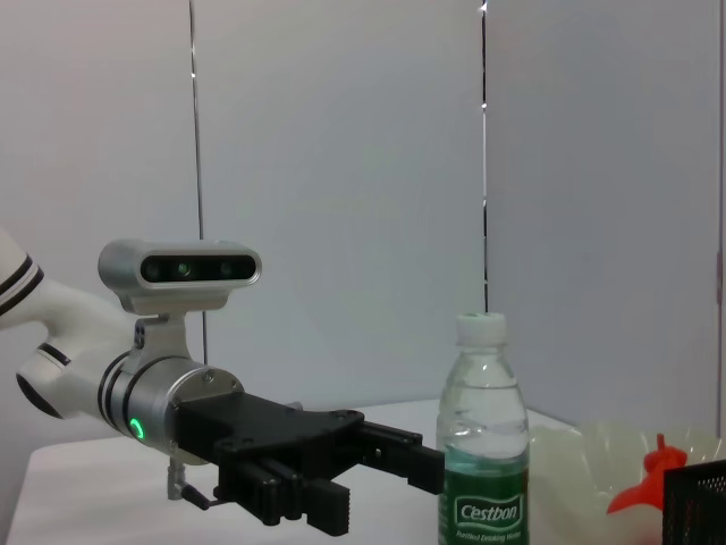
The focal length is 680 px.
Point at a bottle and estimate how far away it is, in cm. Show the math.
Location: (482, 430)
Edge pixels: (437, 429), (528, 429)
Size in pixels = 528 − 437 = 91 px
True size ≈ 5.8 cm
Distance from the camera = focal length × true size / size in pixels = 680 × 5.8 / 91 = 43.3 cm
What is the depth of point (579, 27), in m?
0.790
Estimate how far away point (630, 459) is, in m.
0.606
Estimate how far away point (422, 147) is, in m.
0.945
